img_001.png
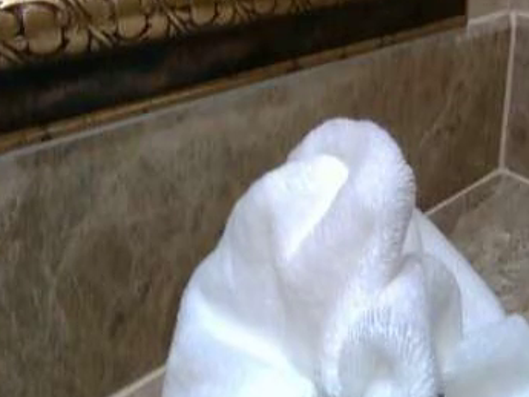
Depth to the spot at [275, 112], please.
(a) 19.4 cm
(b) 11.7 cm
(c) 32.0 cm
(c)
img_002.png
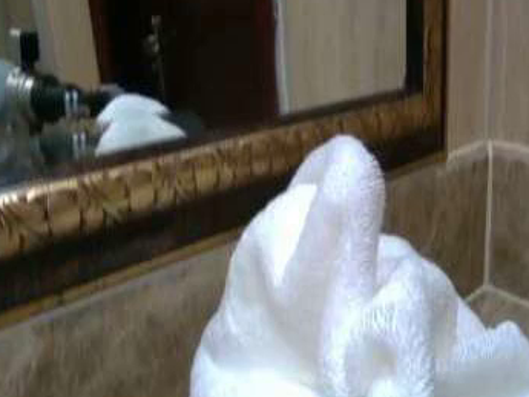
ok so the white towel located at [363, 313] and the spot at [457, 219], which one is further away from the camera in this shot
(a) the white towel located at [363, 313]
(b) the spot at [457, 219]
(b)
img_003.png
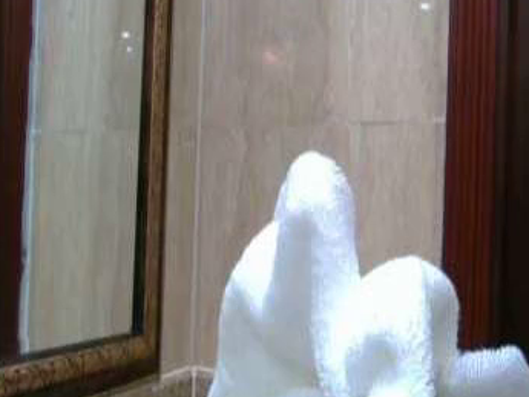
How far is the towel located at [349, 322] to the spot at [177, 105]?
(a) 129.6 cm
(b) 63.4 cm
(b)
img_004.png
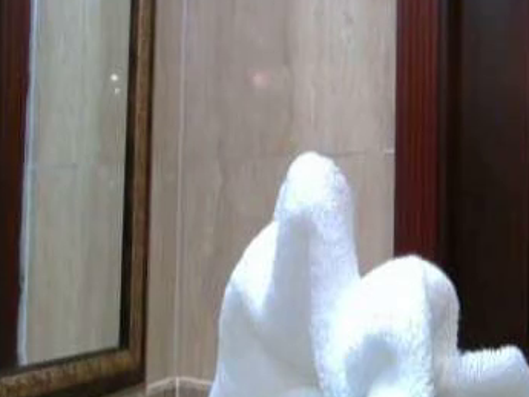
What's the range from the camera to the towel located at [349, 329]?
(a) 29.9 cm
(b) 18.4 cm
(b)
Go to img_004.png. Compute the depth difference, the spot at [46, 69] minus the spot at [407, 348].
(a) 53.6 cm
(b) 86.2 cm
(b)
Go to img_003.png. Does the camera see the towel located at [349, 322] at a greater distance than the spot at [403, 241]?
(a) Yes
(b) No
(b)
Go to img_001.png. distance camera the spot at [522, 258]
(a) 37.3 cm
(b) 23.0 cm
(a)
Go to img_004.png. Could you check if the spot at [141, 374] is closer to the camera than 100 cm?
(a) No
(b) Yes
(b)
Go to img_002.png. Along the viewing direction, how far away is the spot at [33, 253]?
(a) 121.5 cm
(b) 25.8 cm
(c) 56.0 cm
(b)
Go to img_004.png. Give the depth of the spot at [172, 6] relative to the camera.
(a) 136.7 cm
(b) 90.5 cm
(b)
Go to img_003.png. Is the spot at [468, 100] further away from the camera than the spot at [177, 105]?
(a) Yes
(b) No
(b)
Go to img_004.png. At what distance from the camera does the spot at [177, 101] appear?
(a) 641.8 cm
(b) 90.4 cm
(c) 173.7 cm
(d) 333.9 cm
(b)
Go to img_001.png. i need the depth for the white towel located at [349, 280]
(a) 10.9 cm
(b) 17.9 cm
(b)
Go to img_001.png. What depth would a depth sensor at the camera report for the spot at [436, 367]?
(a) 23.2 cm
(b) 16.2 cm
(b)
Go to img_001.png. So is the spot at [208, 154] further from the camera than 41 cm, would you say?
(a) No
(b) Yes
(a)
